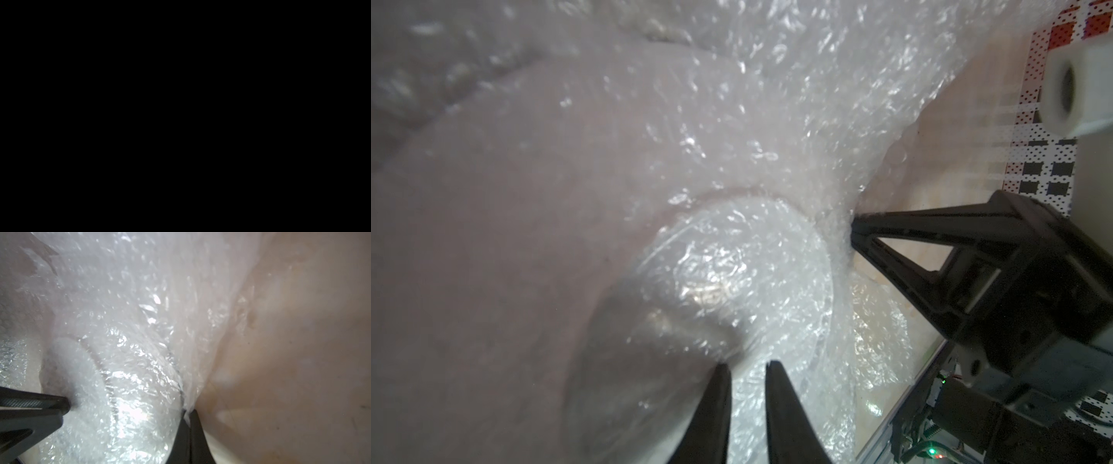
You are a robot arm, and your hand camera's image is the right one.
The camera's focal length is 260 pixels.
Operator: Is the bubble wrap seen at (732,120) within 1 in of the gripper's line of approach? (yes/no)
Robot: no
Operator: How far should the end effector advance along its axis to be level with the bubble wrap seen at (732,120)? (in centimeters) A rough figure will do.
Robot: Only counting the approach direction, the bubble wrap seen at (732,120) is forward of the fingertip plane by 3 cm.
